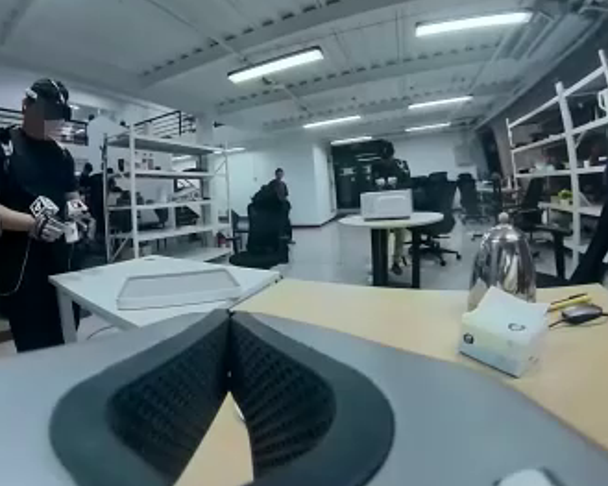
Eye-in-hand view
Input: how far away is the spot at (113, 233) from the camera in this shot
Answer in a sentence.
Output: From where the picture was taken, the spot at (113, 233) is about 3.04m away.
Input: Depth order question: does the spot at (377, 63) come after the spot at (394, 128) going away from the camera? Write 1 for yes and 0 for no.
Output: 0
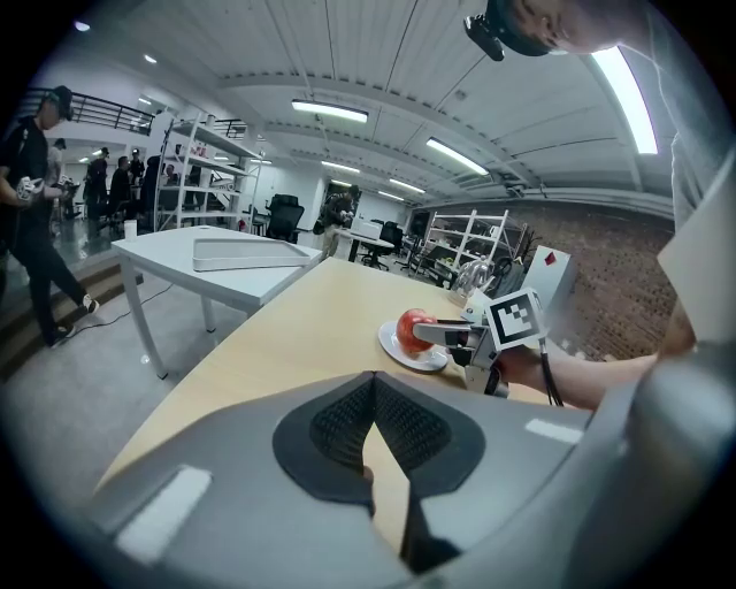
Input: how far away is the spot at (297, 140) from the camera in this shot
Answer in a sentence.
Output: From where the picture was taken, the spot at (297, 140) is about 3.62m away.
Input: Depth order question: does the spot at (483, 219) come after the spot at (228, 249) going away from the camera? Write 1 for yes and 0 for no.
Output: 1
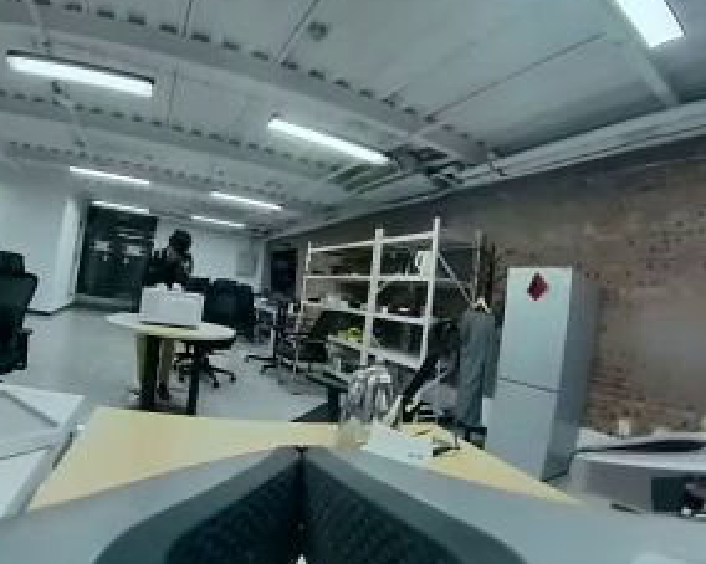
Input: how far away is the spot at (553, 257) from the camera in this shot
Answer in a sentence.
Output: From where the picture was taken, the spot at (553, 257) is about 3.19m away.
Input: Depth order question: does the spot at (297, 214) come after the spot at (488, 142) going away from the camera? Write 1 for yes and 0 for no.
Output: 1
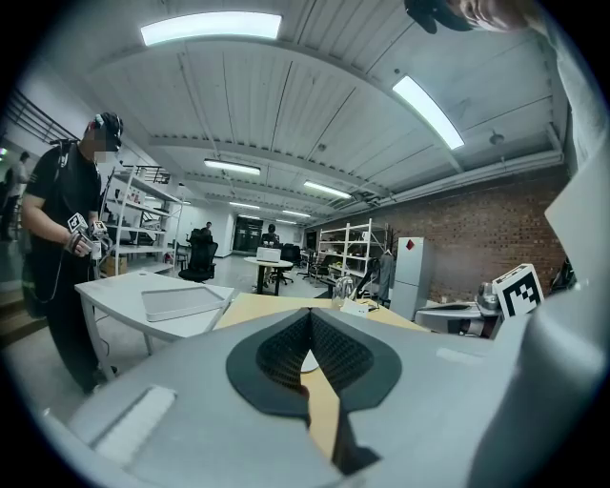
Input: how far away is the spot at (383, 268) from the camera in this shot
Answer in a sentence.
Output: From where the picture was taken, the spot at (383, 268) is about 2.84m away.
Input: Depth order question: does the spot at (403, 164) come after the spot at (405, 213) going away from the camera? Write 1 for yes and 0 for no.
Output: 0
